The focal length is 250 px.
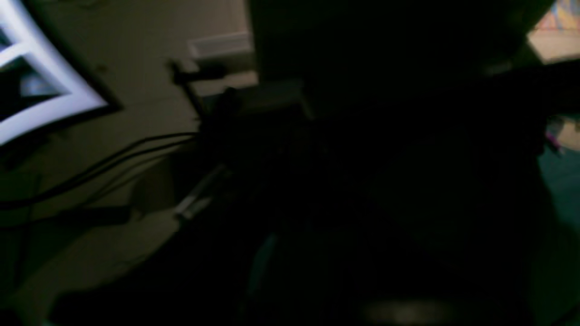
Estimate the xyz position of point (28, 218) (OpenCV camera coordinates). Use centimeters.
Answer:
(-49.2, 9.8, 44.4)

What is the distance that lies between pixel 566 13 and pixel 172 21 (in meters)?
1.10

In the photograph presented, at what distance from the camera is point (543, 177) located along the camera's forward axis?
0.50m

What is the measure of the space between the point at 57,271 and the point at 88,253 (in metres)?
0.05

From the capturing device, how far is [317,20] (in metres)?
0.42

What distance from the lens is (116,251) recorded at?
431 millimetres

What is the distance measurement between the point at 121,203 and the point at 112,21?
0.48 meters

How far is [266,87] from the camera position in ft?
1.76

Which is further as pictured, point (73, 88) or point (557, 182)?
point (557, 182)

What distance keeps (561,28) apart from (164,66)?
3.473ft

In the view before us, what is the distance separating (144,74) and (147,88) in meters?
0.04

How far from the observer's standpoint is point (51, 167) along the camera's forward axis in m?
0.48

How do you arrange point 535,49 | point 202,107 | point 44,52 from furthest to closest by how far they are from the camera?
1. point 535,49
2. point 202,107
3. point 44,52

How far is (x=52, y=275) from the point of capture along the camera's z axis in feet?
1.36

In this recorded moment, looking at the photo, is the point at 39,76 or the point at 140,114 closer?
the point at 39,76

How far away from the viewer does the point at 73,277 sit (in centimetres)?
41.5

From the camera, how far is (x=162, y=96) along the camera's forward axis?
54.6 centimetres

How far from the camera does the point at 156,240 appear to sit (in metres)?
0.44

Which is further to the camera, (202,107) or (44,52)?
(202,107)

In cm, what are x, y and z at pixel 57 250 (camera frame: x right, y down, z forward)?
(-42.1, 15.0, 42.9)

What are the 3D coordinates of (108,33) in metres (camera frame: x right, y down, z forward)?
(-0.462, -0.328, 0.603)

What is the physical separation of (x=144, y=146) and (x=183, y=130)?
0.270ft

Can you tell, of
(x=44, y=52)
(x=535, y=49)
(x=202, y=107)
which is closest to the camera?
(x=44, y=52)
